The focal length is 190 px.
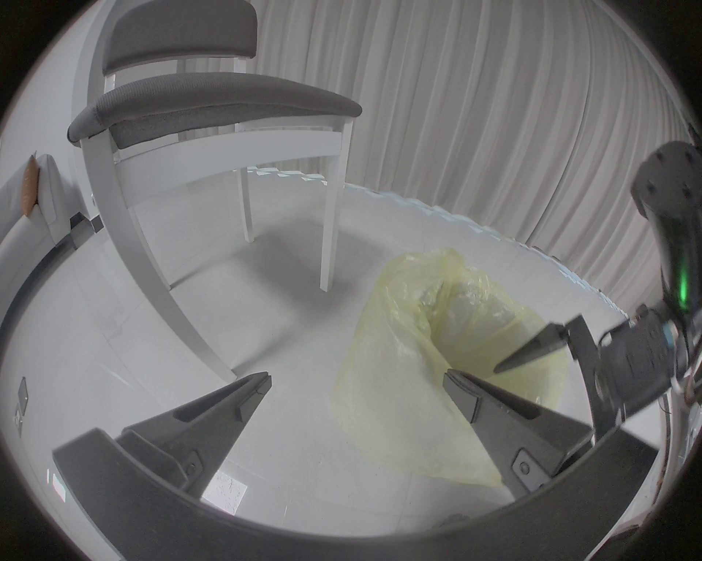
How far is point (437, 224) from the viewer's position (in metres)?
1.074

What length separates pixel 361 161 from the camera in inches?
46.97

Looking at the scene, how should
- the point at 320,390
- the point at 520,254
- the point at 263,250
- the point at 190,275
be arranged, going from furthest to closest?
the point at 520,254
the point at 263,250
the point at 190,275
the point at 320,390

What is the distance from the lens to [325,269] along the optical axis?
0.486m

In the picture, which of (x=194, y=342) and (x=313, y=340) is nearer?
(x=194, y=342)

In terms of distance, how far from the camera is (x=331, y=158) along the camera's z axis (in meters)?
0.305

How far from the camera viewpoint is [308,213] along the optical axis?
2.909 ft

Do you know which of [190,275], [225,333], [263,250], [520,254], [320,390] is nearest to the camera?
[320,390]

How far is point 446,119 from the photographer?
861mm

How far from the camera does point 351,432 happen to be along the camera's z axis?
29.1cm

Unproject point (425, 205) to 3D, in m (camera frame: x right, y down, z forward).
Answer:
(0.523, -0.544, 1.242)

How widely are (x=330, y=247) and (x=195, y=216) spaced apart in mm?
831

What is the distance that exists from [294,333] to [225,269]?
12.94 inches

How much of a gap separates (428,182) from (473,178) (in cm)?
31.0

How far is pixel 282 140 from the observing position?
0.190 meters

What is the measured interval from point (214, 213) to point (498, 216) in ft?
5.964

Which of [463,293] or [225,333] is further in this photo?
[225,333]

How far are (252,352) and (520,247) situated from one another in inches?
70.42

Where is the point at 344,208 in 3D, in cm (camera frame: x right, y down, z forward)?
(-3.9, -40.6, 100.2)

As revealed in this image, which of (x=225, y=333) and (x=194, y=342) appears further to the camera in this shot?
(x=225, y=333)

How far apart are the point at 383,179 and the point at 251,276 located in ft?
3.683

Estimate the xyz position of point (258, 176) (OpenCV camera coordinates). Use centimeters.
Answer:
(-75.0, -85.2, 131.0)

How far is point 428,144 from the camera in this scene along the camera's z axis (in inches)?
38.86
